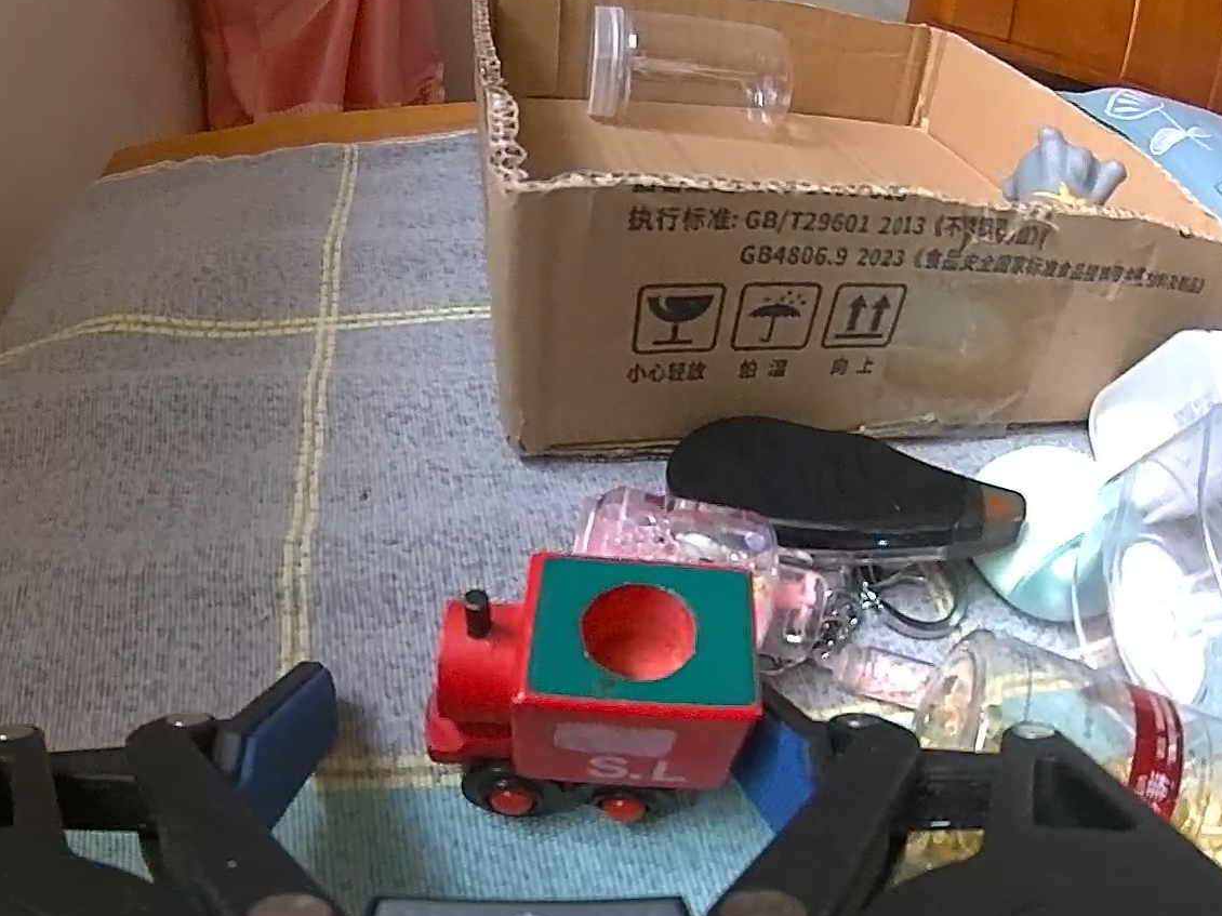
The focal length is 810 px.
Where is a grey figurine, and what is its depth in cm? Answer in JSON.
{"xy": [1054, 168], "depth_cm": 20.9}
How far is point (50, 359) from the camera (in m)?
0.229
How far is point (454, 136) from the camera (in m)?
0.352
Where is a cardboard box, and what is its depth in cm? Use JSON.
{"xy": [688, 266], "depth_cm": 16.5}
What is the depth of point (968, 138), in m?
0.336
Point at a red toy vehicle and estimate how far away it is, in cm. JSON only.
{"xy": [610, 686], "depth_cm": 10.8}
